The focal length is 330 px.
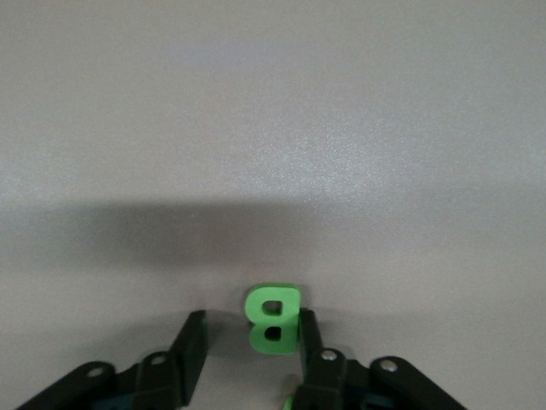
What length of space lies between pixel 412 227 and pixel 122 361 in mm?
152

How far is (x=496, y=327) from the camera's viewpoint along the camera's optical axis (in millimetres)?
162

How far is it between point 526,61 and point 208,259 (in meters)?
0.174

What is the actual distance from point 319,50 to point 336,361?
0.418 feet

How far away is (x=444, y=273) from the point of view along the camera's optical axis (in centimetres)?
15.9

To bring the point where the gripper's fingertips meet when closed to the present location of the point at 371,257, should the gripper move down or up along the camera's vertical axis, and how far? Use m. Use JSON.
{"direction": "up", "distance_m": 0.035}

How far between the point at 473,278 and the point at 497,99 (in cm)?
8.5

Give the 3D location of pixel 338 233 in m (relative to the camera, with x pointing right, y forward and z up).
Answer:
(0.030, 0.156, -0.013)

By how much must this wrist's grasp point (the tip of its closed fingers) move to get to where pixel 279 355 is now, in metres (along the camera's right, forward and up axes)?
(0.013, -0.004, -0.013)

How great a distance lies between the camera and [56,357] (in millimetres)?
154

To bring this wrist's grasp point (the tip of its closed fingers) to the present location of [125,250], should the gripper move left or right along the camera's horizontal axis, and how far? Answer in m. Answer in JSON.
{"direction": "left", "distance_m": 0.058}

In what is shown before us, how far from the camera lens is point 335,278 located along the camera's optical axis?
15.7 centimetres

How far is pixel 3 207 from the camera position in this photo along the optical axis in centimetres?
14.8

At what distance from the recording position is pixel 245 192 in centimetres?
15.2

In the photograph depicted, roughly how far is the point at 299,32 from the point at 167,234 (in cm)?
10.9

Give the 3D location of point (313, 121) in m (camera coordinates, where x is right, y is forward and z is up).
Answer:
(0.017, 0.150, 0.038)

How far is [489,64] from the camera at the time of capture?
151 mm

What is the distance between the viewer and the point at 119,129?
0.480 feet

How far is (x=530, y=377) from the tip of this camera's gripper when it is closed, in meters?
0.142

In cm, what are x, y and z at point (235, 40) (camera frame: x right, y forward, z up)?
(-1.7, 14.5, 7.3)

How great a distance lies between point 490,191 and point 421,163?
0.037 metres

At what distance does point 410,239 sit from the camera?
0.157m
